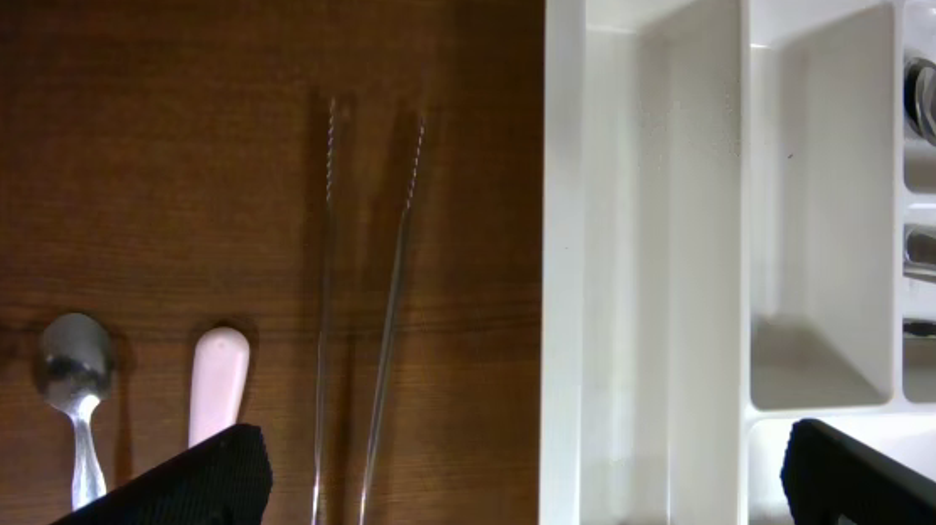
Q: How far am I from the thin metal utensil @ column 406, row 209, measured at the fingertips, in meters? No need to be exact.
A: Around 0.18 m to the thin metal utensil @ column 406, row 209.
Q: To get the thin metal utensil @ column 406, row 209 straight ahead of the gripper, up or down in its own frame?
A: In gripper coordinates, pointing straight at the thin metal utensil @ column 406, row 209 requires the gripper to move down.
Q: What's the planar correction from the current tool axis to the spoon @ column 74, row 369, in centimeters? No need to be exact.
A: To center the spoon @ column 74, row 369 on the tool axis, the gripper moves 19 cm to the left and 7 cm down.
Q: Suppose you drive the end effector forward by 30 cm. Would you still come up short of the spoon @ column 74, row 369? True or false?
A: false
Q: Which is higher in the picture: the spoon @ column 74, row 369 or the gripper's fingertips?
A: The spoon @ column 74, row 369 is higher in the picture.
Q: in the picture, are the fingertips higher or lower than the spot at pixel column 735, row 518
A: The fingertips are higher in the picture.
